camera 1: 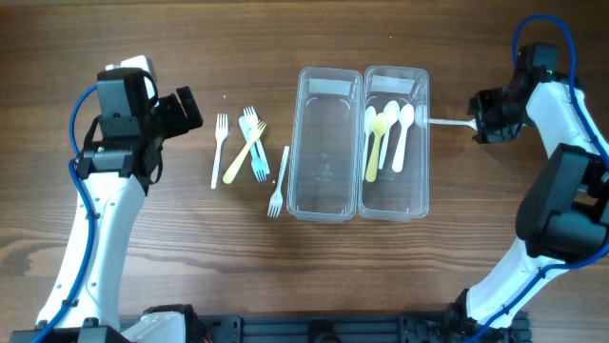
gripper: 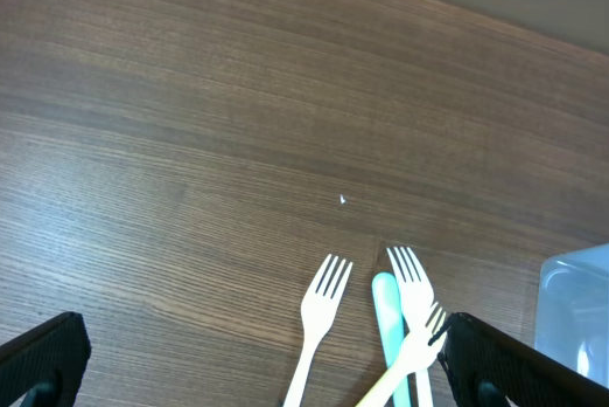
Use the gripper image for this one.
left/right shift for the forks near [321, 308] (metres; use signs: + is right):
0.040
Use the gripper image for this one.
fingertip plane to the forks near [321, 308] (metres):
0.150
